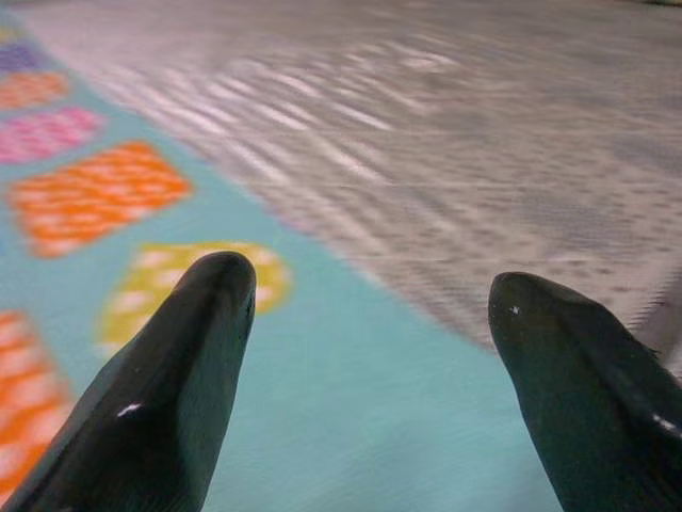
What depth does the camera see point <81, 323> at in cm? roughly 27.8 centimeters
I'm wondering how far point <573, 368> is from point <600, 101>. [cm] roughly 55.3 centimeters
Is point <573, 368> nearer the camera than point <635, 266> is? yep
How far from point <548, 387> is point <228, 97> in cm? roughly 56.8 centimeters
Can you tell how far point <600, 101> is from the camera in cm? roughly 51.2 centimeters
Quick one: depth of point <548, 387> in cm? roughly 7.8 centimeters
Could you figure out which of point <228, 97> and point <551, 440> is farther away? point <228, 97>
